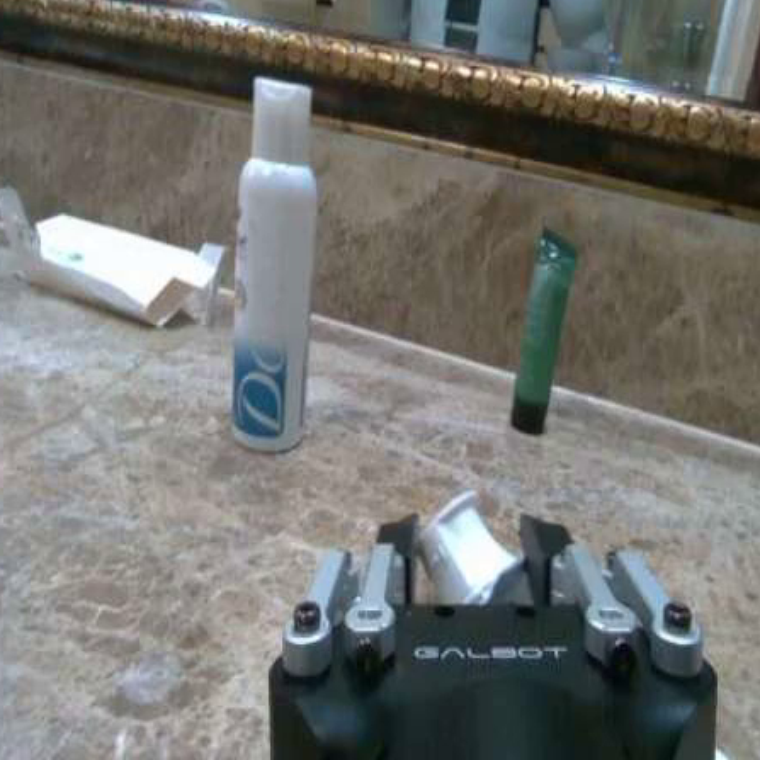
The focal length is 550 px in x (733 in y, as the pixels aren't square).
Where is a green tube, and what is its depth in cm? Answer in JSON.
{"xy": [558, 259], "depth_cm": 34.9}
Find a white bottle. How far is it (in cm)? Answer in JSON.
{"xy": [277, 189], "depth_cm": 26.5}
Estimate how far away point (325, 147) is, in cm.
47.1
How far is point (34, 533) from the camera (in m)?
0.213
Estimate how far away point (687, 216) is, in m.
0.409
